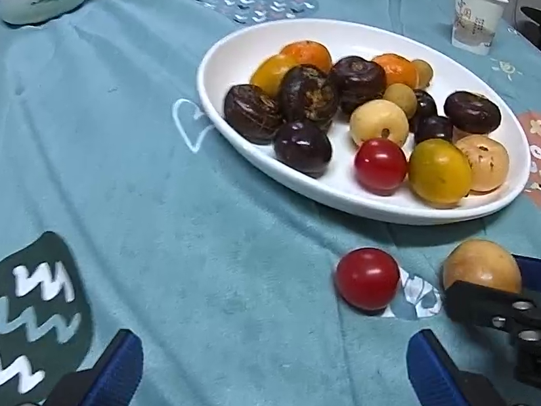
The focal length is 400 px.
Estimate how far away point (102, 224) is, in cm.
21.5
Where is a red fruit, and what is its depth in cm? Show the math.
Position in the image: (366, 274)
Opposite edges: (336, 268), (396, 288)
Apparent span = sqrt((396 - 336)**2 + (288 - 268)**2) = 63 px
Real span ~ 3.1 cm
Depth = focal length * real span / apparent span = 400 * 3.1 / 63 = 19.7 cm
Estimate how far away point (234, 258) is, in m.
0.211
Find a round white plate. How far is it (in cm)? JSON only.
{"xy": [231, 61], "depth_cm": 30.0}
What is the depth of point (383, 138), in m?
0.235
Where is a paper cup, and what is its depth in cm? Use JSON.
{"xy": [478, 11], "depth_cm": 39.8}
